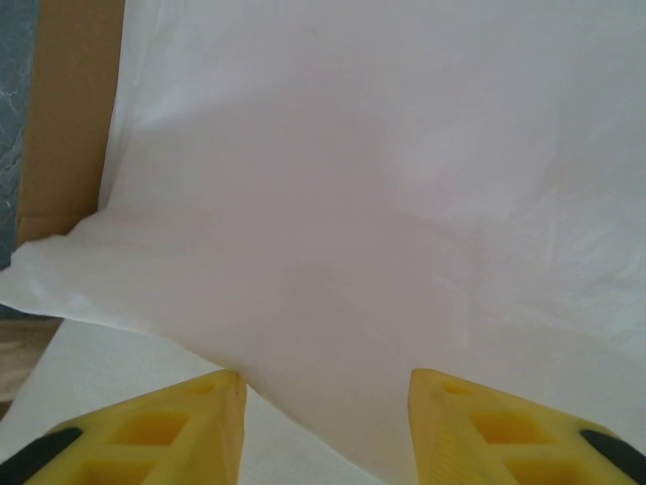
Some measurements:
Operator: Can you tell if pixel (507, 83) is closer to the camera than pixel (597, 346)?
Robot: no
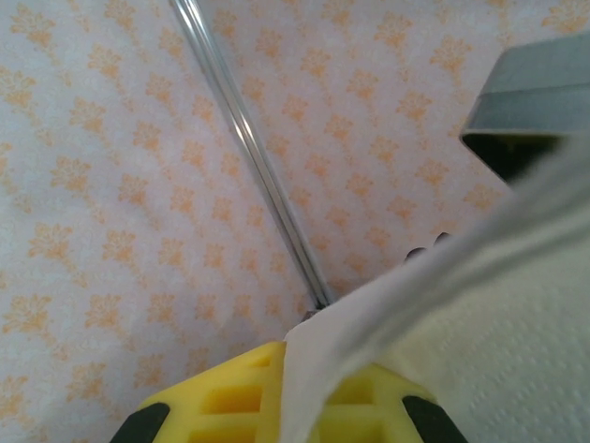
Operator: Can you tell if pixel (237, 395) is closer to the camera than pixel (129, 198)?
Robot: yes
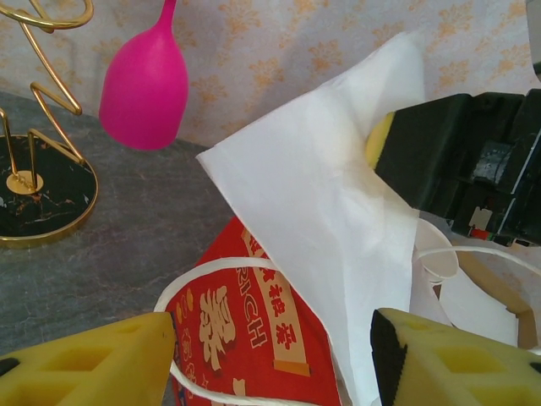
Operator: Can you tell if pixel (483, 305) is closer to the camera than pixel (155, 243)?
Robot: no
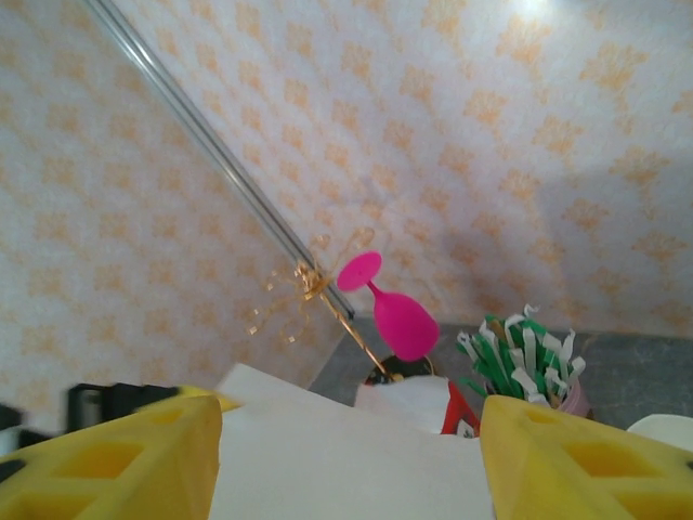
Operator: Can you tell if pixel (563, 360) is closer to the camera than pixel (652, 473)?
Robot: no
